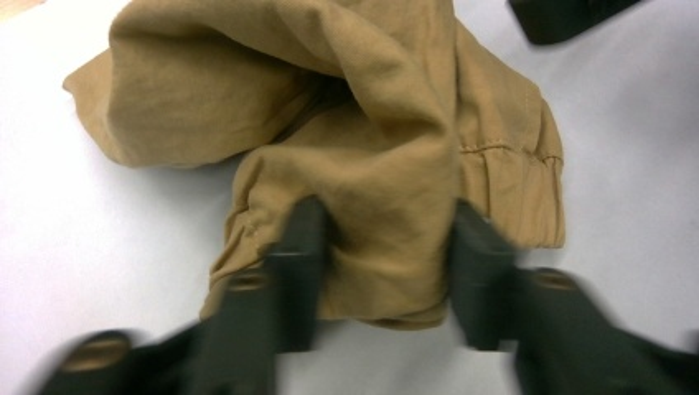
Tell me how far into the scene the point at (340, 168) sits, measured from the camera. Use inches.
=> Roughly 3.4 inches from the viewpoint.
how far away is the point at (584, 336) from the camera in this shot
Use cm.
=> It's 5.4 centimeters away.
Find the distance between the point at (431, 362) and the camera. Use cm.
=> 13.4 centimeters, roughly.
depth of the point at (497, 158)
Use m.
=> Roughly 0.124 meters.
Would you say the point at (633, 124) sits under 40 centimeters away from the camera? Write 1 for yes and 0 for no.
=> 1
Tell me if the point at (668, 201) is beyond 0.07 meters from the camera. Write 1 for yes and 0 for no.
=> 1
